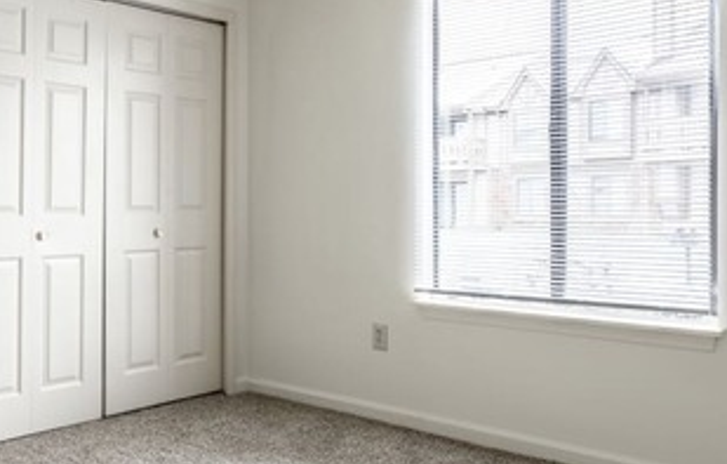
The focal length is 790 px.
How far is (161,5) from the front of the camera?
3.84 meters

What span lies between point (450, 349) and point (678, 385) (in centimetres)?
94

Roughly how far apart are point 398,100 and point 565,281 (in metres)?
1.11

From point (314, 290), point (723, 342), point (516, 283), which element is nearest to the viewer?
point (723, 342)

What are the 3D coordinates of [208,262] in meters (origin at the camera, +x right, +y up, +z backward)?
(-0.85, -0.16, -4.22)

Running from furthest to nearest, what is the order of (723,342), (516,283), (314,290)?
(314,290) > (516,283) > (723,342)

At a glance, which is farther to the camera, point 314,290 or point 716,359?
point 314,290

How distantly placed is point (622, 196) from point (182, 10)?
2300 millimetres

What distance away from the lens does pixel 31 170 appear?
3341 mm

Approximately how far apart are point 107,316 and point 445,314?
5.24 ft

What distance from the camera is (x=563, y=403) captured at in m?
3.28

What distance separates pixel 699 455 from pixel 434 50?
195 centimetres

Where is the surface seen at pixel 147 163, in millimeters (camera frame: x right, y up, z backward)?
(-1097, 346, -3867)

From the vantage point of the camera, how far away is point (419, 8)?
3653 mm

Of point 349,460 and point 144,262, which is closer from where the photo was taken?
point 349,460

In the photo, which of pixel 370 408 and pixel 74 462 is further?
pixel 370 408

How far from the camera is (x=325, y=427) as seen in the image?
3688mm

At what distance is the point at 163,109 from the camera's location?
12.9 ft

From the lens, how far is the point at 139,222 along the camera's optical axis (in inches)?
152

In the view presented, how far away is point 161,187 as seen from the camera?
394 cm

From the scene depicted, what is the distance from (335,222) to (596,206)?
4.21 feet

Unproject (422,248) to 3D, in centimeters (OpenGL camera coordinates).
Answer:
(26, -7, -373)

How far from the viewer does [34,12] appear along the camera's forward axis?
331 cm
